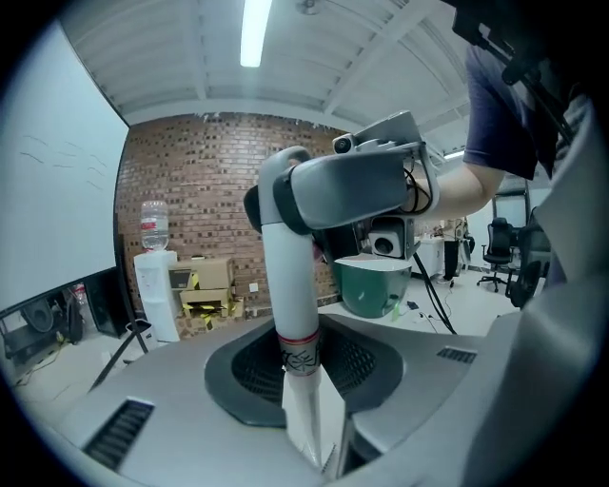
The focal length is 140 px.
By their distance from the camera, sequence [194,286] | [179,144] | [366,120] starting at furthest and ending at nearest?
1. [366,120]
2. [179,144]
3. [194,286]

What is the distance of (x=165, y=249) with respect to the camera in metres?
1.04

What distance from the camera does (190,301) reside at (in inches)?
35.37

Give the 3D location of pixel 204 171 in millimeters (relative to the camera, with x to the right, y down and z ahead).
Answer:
(-967, -671, 1239)

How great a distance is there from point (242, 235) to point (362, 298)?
138.4cm

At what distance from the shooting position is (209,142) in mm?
1229

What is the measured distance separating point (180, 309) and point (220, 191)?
3.898 ft

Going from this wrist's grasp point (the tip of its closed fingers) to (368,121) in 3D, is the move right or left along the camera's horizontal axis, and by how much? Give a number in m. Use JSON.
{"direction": "right", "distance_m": 1.167}

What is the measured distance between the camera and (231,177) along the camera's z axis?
52.74 inches

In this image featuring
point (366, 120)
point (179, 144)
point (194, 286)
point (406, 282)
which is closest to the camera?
point (194, 286)

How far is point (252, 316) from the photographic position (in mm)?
1441

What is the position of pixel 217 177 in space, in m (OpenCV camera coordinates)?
(-0.829, -0.611, 1.291)

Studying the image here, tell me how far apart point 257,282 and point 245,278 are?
0.13m

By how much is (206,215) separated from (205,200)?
0.508ft

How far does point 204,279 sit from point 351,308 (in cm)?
150.6

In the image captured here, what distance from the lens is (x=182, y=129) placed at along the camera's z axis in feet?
3.61

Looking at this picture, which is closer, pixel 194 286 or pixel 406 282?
pixel 194 286

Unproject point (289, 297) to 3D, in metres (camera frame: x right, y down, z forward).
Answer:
(-0.005, 0.032, 0.072)

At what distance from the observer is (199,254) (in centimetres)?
126.2

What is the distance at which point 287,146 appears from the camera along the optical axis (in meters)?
1.51

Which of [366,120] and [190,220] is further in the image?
[366,120]

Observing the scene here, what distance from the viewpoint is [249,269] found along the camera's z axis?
4.717ft

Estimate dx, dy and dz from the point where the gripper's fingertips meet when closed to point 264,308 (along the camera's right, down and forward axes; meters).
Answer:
(-0.397, 0.749, 1.376)

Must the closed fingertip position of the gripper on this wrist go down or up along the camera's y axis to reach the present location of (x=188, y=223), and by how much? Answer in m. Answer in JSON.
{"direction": "up", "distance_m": 0.193}

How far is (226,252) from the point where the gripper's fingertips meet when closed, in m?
1.45

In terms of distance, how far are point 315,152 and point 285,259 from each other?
6.237 feet
